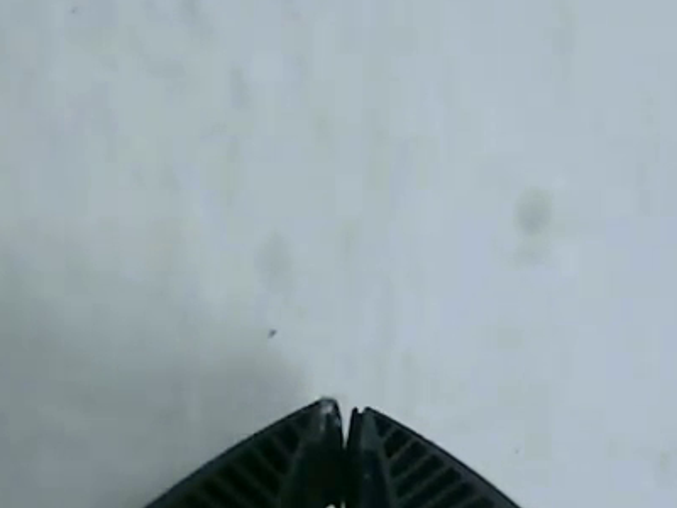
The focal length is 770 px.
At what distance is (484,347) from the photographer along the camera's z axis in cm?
18.0

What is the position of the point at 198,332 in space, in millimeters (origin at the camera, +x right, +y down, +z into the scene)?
(-29, 17, 162)

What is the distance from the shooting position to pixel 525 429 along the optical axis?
0.183 metres

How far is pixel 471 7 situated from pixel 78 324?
0.113m

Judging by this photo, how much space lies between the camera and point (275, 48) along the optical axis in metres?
0.167

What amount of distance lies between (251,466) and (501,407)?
8.7 centimetres

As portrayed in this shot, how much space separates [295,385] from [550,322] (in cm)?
6.5

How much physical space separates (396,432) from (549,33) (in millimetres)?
114

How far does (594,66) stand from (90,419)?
143 mm

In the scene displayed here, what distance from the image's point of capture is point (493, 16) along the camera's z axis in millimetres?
183

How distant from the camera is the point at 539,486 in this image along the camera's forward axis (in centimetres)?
18.4

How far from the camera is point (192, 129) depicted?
16.2 cm

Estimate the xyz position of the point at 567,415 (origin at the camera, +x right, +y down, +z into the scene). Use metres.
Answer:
(0.056, 0.040, 0.186)

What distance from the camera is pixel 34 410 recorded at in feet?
0.499

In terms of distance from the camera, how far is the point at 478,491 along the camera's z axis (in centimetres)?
10.3

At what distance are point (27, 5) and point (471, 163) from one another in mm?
100

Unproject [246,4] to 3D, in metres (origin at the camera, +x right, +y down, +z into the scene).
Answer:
(-0.019, -0.053, 0.165)

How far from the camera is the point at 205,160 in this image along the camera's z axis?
0.535 feet
